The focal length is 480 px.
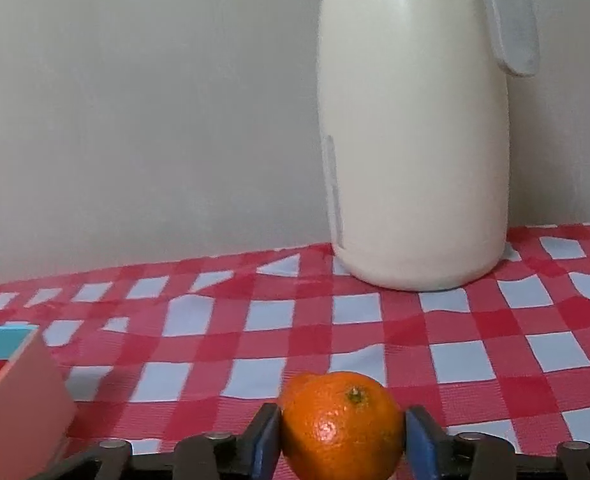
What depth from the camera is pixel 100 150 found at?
42.3cm

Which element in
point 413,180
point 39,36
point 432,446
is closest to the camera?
point 432,446

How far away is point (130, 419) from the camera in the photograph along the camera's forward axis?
0.227m

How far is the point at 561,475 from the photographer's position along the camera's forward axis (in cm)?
7.6

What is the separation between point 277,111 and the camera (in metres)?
0.397

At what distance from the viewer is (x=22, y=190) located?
0.445 meters

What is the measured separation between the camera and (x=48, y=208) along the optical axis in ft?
1.476

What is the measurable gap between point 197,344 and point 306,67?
23.7 centimetres

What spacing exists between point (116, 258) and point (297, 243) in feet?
0.609

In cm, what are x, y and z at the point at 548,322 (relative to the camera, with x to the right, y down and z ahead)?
(14.6, 4.5, 24.6)

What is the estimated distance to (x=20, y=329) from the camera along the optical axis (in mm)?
216

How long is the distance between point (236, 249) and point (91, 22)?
0.847ft

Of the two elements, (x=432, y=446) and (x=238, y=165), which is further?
(x=238, y=165)

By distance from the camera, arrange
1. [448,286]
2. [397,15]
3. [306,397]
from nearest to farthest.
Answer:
[306,397] → [397,15] → [448,286]

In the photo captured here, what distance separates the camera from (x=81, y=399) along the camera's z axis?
9.69 inches

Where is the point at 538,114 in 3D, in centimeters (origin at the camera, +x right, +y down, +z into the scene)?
(20.9, -11.6, 37.2)

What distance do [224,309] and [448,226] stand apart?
0.507ft

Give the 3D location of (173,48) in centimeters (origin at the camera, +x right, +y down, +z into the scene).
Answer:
(-10.6, -16.7, 38.2)

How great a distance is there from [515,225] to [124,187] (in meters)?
0.368

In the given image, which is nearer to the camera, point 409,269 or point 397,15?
point 397,15

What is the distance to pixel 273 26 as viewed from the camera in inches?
14.55

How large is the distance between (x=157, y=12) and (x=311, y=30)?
13.4 centimetres

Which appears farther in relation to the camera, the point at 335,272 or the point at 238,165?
the point at 238,165
